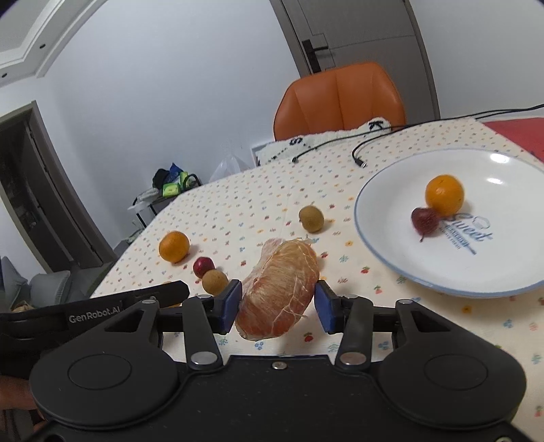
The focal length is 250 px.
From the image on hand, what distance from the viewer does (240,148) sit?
1.77 m

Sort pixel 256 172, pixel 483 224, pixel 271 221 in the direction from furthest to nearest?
1. pixel 256 172
2. pixel 271 221
3. pixel 483 224

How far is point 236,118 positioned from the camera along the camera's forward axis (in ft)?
5.43

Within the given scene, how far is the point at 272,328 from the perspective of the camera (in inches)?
4.62

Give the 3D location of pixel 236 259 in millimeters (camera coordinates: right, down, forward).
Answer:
(-48, 39, 279)

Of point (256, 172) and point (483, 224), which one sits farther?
point (256, 172)

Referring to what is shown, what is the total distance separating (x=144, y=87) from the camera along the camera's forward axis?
155.0cm

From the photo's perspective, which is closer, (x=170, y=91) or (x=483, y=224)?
(x=483, y=224)

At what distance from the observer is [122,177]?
2.03 meters

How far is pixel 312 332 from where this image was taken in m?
0.17

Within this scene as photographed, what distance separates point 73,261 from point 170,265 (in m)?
3.47

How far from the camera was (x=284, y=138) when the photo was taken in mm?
871

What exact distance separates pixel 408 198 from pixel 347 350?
8.35 inches

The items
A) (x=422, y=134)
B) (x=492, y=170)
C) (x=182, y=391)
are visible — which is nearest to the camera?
(x=182, y=391)

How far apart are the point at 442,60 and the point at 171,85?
5.991ft

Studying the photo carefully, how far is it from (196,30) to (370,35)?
116.0 cm

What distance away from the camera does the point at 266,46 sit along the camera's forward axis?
1.35 meters

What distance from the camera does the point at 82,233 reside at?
7.298 ft

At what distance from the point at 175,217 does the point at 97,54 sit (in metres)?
2.16

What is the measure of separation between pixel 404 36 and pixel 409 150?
4.859 ft

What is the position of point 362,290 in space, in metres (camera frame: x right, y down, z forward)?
(0.063, 0.050, 0.183)

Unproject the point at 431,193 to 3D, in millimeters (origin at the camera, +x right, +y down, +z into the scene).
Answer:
(135, -28, 197)
